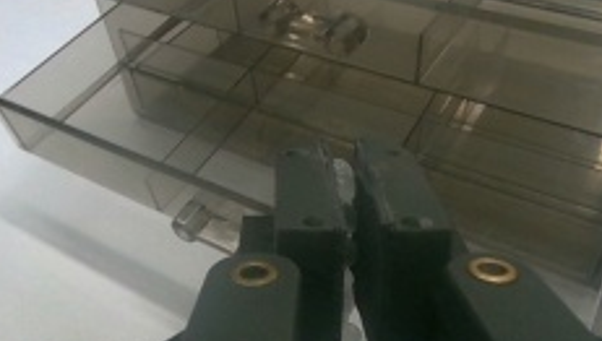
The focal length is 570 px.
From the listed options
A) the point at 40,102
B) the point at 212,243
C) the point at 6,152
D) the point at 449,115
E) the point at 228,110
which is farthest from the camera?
the point at 6,152

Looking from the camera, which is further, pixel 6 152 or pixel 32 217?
pixel 6 152

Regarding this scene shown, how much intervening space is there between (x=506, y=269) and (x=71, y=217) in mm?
219

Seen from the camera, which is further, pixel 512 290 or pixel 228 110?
pixel 228 110

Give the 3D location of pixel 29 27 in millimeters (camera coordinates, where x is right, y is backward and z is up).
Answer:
(-179, -376, 95)

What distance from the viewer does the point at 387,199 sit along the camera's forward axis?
0.086m

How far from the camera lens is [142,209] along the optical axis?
0.251 meters

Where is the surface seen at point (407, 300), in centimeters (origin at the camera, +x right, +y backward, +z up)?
(1.5, -8.0, -1.9)

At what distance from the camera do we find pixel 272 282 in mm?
72

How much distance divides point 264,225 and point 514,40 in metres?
0.101

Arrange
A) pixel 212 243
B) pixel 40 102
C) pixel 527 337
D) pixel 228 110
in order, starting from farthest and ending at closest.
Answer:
pixel 228 110
pixel 40 102
pixel 212 243
pixel 527 337

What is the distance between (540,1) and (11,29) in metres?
0.340

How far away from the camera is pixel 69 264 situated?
0.232 m

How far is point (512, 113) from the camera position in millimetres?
187

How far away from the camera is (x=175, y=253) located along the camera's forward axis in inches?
9.15

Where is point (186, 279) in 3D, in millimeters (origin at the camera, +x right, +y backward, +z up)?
(-45, -223, -43)

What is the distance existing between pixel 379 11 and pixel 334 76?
3.7 centimetres

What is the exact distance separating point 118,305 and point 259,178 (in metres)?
0.081

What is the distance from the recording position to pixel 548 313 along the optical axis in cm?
6.5

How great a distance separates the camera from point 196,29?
0.744 ft

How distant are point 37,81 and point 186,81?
61 millimetres

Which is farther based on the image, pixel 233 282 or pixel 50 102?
pixel 50 102

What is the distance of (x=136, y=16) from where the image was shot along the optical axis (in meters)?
0.238
